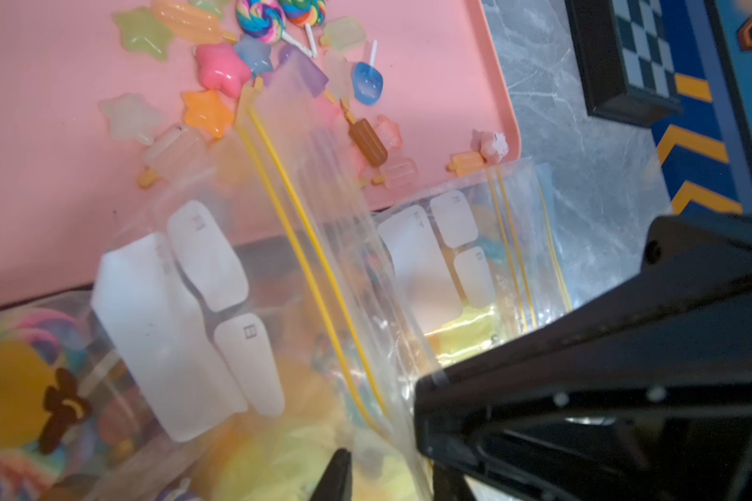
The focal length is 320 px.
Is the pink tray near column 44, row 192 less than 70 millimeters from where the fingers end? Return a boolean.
false

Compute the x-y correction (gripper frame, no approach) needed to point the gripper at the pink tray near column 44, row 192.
137 millimeters left, 60 millimeters up

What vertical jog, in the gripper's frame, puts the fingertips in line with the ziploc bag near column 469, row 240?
30 millimeters up

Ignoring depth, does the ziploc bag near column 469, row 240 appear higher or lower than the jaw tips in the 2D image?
higher

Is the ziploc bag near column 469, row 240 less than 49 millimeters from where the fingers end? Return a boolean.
false

